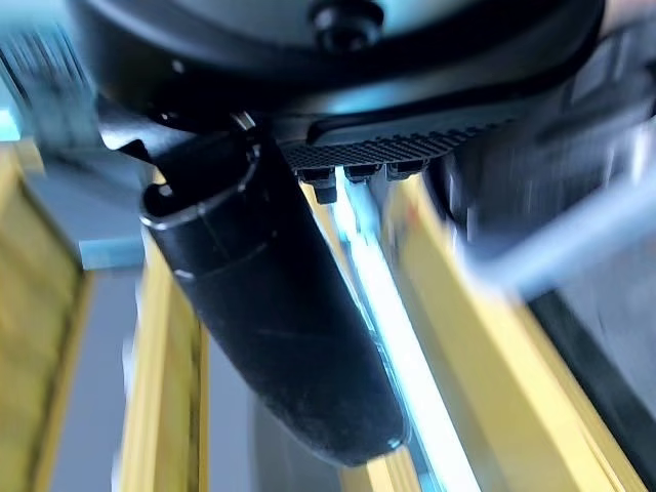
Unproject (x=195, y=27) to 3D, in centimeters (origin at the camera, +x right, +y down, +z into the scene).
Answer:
(-1.8, -3.1, 4.2)

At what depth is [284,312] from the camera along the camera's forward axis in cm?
6.2

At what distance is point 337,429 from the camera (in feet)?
0.269

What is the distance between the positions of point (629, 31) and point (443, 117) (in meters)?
0.315

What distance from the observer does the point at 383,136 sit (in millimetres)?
67

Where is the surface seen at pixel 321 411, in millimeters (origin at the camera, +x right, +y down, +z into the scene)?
(-2, 39, 78)

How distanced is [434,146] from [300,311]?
0.166 ft

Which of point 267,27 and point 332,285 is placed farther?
point 332,285

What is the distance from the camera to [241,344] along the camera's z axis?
6.5 cm

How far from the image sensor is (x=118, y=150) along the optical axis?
5.5 centimetres

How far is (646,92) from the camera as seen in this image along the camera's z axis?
249mm

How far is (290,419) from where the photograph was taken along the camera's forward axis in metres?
0.078

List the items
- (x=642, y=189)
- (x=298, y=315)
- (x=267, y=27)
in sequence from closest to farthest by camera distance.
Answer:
(x=267, y=27) < (x=298, y=315) < (x=642, y=189)

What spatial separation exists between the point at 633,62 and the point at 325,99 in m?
0.342

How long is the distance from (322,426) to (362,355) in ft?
0.075

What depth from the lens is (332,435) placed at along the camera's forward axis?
0.271 ft

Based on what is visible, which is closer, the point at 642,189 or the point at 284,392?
the point at 284,392

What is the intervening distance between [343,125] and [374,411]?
0.072 m

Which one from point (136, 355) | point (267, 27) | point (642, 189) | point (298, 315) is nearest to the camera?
point (267, 27)

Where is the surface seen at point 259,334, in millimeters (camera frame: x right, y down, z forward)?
(-14, 16, 64)

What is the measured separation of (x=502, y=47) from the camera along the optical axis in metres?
0.048

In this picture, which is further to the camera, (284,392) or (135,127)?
(284,392)

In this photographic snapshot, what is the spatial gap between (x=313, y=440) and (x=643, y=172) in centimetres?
33.3
